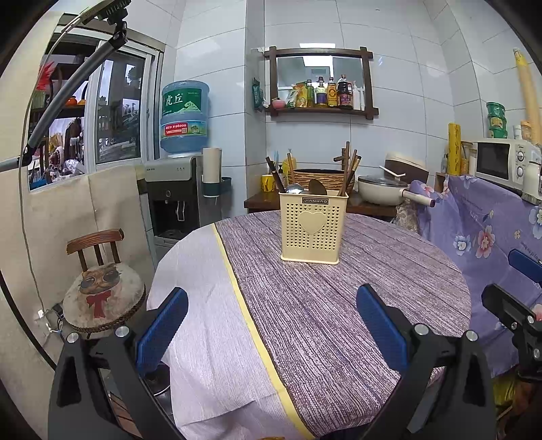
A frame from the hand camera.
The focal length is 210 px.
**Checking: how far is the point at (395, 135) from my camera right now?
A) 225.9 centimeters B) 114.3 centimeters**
B

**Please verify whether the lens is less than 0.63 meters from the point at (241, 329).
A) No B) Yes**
B

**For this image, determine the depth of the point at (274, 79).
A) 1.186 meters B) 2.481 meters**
A

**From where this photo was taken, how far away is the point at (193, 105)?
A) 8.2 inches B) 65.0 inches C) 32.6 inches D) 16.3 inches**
C

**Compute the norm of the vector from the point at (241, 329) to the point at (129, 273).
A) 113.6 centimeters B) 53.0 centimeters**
B

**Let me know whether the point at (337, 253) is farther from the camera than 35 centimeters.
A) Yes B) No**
A

